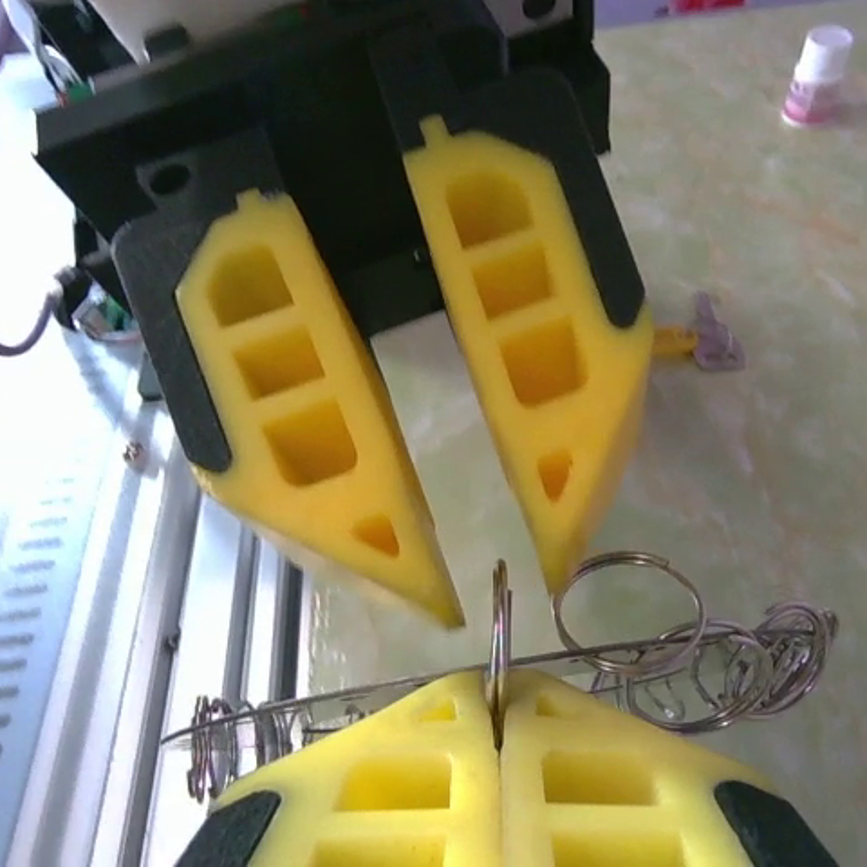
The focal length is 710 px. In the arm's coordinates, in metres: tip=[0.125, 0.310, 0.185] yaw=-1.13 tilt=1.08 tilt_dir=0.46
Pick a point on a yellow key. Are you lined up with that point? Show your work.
Yellow key: pixel (681, 338)
Going straight down, the gripper lands at: (525, 861)
Gap right in the image ≈ 0.088 m
Gap up in the image ≈ 0.219 m
Image right, in the arm's axes = (cos(yaw), sin(yaw)) = (cos(-1.13), sin(-1.13)) = (0.427, -0.904)
Image up, in the arm's axes = (-sin(yaw), cos(yaw)) = (0.904, 0.427)
Move = gap right · image right + gap up · image up = 0.088 · (0.427, -0.904) + 0.219 · (0.904, 0.427) = (0.236, 0.014) m
Goal = tip + move = (0.125, 0.310) + (0.236, 0.014) = (0.361, 0.324) m
Distance to move = √(0.236² + 0.014²) = 0.236 m
Lined up (within 0.02 m)? 0.236 ≥ 0.02, so no
